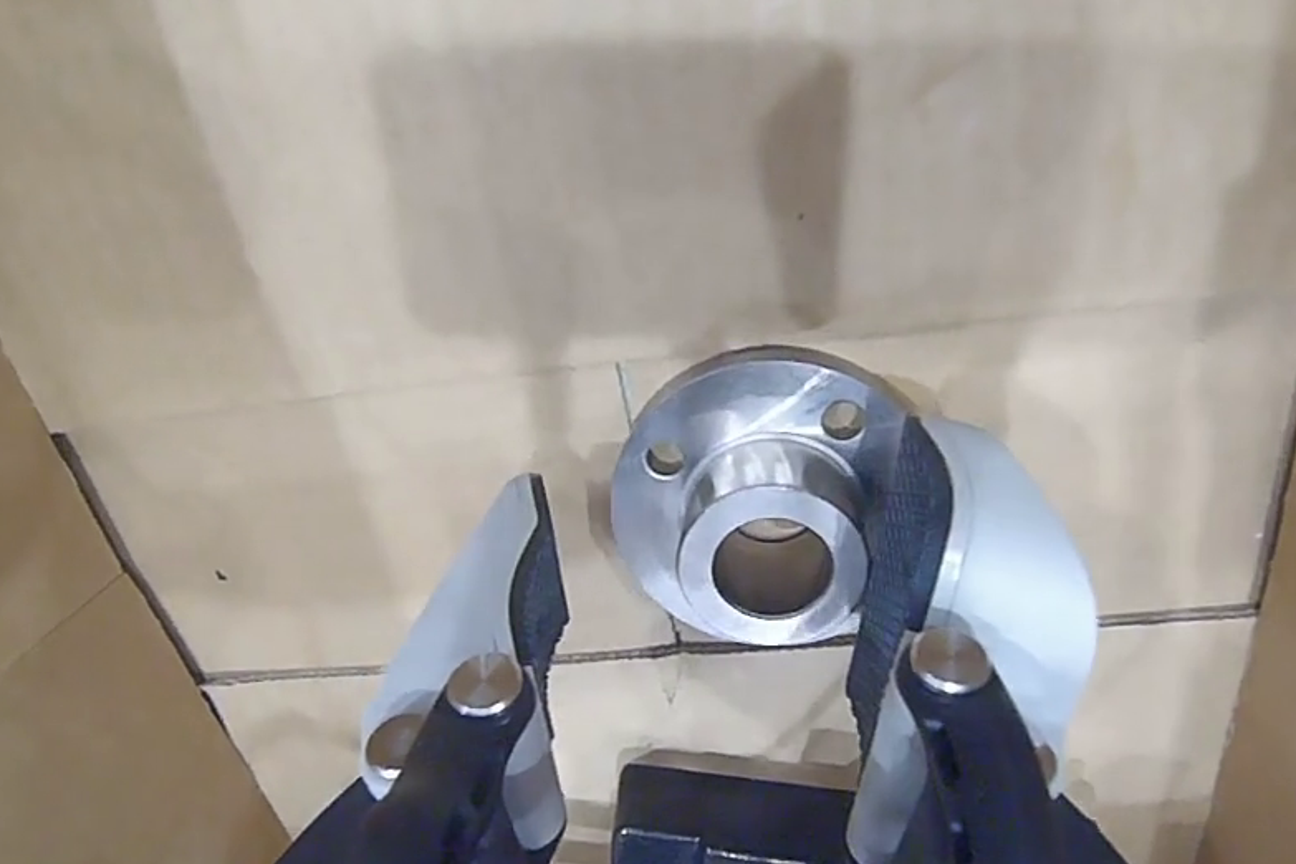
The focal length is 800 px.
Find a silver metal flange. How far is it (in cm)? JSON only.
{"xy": [750, 467], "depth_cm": 12.0}
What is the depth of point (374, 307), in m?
0.132
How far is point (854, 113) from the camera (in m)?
0.115
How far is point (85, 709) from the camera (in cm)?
15.0
